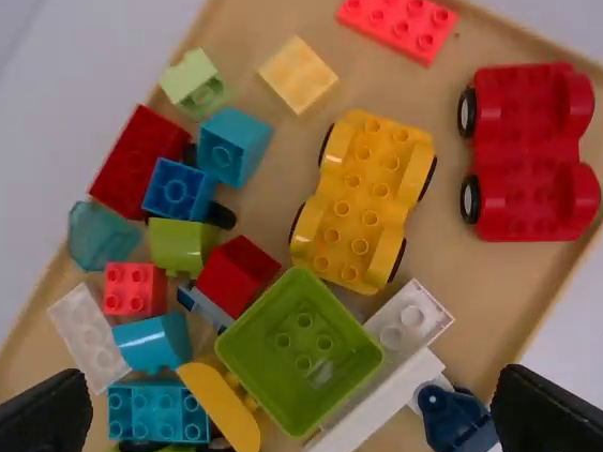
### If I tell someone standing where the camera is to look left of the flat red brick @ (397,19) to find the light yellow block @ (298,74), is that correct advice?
yes

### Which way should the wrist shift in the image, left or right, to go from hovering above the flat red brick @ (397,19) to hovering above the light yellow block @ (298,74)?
left

